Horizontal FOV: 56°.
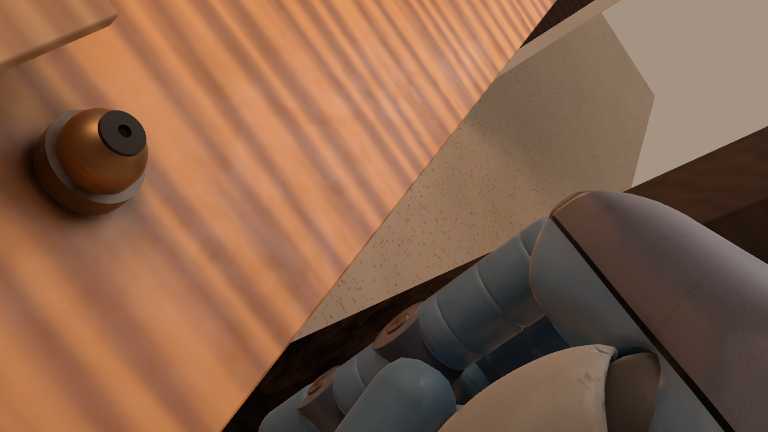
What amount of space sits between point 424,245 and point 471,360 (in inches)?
78.80

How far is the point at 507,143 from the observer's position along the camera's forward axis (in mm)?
2796

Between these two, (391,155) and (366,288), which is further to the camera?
(366,288)

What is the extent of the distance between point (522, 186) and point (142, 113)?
2.472 meters

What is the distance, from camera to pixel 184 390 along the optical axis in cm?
31.1

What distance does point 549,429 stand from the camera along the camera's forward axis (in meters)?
0.077

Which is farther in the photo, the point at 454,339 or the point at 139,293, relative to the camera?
the point at 139,293

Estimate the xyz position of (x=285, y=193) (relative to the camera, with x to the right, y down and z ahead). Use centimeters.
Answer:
(-5.5, -1.3, 40.6)

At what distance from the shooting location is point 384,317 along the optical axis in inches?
25.69

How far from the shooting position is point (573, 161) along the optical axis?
3201mm

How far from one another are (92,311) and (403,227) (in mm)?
1801

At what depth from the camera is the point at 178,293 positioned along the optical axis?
1.078 feet

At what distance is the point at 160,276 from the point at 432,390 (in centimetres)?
23.3

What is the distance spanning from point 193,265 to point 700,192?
319 mm

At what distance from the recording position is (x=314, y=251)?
404mm

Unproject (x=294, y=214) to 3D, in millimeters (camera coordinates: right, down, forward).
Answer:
(-50, -1, 404)

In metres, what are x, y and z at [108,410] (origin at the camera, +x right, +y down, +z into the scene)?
(-0.107, 0.076, 0.284)

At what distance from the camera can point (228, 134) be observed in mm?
392

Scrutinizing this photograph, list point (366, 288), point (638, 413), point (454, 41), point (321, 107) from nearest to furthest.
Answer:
point (638, 413) → point (321, 107) → point (454, 41) → point (366, 288)

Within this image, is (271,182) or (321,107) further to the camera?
(321,107)

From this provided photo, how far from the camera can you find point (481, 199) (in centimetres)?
247.8

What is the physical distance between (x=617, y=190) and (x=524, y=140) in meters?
0.782

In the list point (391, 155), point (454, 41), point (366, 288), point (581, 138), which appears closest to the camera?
point (391, 155)
